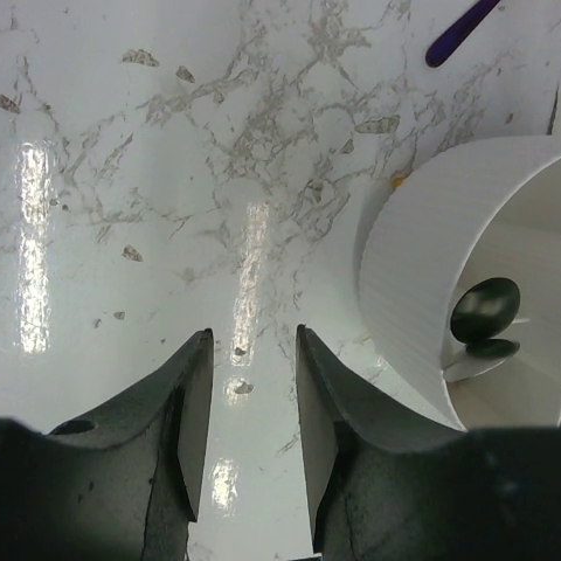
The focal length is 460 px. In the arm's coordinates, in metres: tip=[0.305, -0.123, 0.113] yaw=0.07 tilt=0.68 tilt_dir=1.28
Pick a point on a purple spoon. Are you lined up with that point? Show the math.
Purple spoon: at (447, 43)
Where the gripper would land if it went straight down: (202, 270)
Offset right in the picture ≈ 0.133 m
Offset up in the picture ≈ 0.118 m
Picture right, in the arm's axes = (cos(yaw), sin(yaw)) = (cos(0.07), sin(0.07)) = (0.998, 0.070)
Picture up, in the arm's axes = (-sin(yaw), cos(yaw)) = (-0.070, 0.998)
Move = offset right × picture right + offset up × picture up = 0.133 × (0.998, 0.070) + 0.118 × (-0.070, 0.998) = (0.124, 0.127) m
Target = tip + move = (0.305, -0.123) + (0.124, 0.127) = (0.429, 0.004) m
Distance to move = √(0.124² + 0.127²) = 0.177 m
Lined up (within 0.02 m)? 0.177 ≥ 0.02, so no
